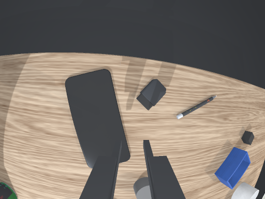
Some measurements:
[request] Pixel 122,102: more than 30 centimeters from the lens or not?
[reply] No
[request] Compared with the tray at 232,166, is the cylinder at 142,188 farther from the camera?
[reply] No
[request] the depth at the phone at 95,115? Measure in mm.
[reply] Approx. 199 millimeters
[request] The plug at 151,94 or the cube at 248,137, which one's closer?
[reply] The plug
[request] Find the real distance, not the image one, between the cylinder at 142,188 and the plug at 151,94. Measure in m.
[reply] Approx. 0.168 meters
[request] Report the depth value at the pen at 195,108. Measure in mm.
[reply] Approx. 232 millimeters
